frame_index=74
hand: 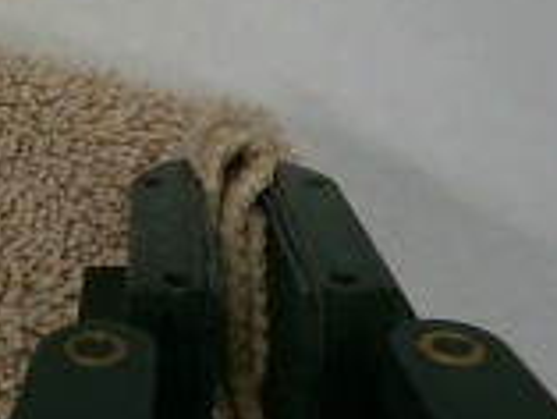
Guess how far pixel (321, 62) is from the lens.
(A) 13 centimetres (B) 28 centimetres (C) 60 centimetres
(A)
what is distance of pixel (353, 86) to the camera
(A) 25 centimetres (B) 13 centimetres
(B)
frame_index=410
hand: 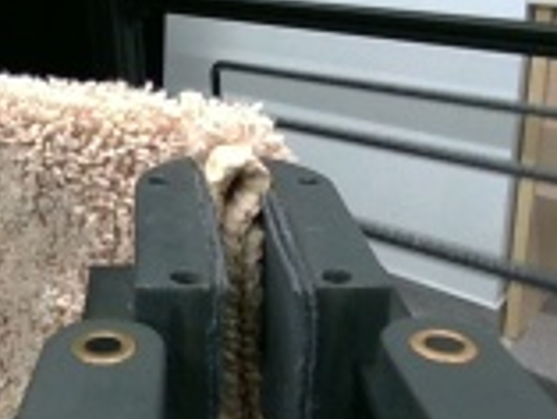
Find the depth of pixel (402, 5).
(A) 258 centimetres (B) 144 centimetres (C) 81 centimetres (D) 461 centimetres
(B)
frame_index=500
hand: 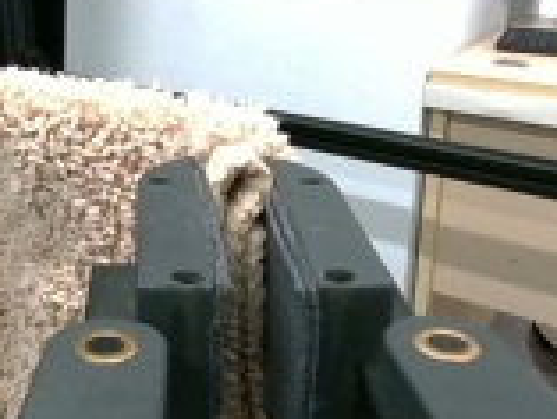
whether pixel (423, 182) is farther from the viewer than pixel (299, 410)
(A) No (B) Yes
(B)
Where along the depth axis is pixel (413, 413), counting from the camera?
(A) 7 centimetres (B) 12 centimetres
(A)
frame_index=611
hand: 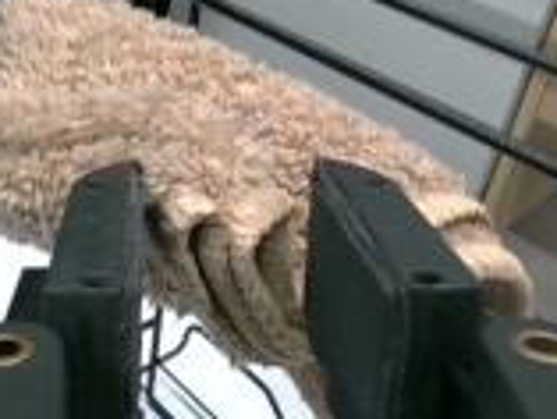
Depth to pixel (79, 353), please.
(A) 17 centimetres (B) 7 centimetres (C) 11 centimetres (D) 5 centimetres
(B)
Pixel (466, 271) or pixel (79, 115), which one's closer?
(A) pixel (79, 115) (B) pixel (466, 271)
(B)
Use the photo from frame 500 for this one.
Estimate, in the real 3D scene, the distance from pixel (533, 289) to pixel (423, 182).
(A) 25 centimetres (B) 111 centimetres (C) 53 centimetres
(A)
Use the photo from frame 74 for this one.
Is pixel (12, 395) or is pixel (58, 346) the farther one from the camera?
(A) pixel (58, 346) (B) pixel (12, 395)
(B)
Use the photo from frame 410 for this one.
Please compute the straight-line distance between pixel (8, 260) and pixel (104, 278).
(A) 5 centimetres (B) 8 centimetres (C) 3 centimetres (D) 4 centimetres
(B)
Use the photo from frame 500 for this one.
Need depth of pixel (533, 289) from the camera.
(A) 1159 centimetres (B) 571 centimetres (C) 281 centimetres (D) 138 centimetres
(D)
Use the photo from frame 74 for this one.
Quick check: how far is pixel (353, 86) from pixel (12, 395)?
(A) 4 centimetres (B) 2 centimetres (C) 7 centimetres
(C)
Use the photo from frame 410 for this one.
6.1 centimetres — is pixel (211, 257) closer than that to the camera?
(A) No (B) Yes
(A)
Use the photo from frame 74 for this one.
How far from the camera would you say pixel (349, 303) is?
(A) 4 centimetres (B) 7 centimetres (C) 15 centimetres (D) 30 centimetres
(B)
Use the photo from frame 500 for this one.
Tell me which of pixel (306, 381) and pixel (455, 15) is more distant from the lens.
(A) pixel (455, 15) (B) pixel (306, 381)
(A)
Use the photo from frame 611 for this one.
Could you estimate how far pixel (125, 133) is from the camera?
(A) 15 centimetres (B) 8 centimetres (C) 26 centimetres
(A)
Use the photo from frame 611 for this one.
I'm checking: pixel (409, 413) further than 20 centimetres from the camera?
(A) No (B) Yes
(A)
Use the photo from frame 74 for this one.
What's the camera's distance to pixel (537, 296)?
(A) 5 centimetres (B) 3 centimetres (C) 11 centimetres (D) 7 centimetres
(C)
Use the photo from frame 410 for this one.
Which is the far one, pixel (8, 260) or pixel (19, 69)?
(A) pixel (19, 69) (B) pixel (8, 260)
(A)
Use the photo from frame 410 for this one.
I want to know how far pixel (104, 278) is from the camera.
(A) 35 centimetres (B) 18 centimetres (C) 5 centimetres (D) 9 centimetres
(D)
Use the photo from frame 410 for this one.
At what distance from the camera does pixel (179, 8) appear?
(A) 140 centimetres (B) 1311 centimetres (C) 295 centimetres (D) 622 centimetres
(A)
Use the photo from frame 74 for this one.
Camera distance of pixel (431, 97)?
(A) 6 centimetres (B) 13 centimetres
(B)
